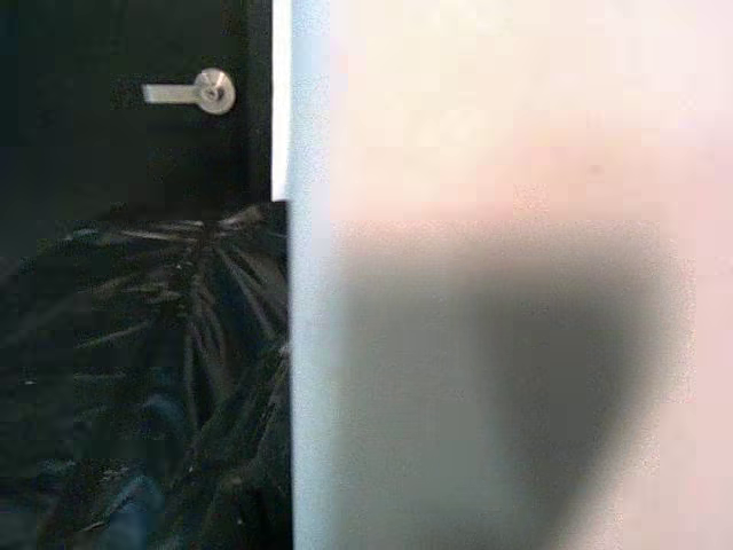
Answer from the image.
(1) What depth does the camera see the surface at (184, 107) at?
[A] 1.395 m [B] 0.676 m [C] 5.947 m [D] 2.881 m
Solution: [B]
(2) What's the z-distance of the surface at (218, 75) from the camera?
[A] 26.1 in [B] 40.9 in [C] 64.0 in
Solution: [A]
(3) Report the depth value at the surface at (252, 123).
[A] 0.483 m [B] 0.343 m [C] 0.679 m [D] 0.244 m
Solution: [C]
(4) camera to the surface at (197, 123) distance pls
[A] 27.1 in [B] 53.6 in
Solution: [A]
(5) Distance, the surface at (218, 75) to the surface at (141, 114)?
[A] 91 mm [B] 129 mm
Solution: [B]
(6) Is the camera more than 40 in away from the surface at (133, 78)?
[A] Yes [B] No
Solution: [B]
